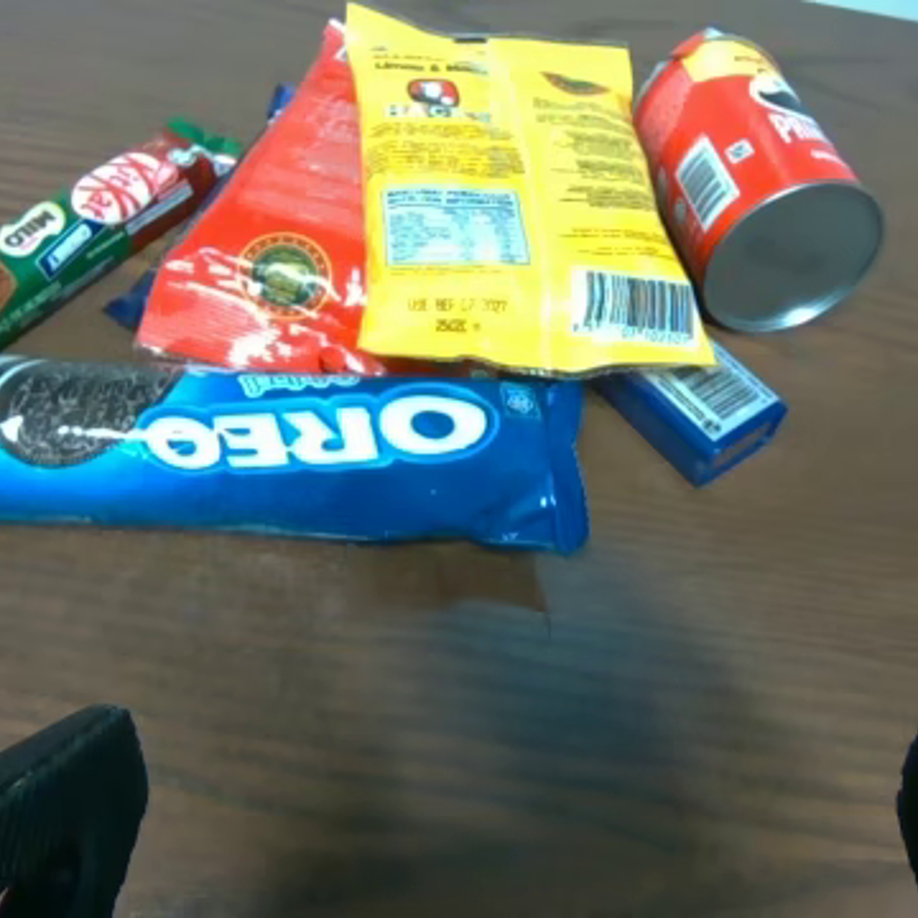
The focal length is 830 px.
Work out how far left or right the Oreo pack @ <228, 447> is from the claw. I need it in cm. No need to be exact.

7 cm left

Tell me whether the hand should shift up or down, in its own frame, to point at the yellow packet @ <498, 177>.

up

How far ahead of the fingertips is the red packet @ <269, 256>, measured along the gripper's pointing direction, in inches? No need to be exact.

8 in

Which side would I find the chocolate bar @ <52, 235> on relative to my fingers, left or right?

left

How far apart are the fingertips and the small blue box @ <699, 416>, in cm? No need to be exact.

18 cm

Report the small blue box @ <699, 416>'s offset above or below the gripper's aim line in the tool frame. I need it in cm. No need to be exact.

3 cm down

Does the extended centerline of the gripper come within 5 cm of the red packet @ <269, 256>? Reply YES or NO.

NO

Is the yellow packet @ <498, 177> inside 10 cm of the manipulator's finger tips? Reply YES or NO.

NO

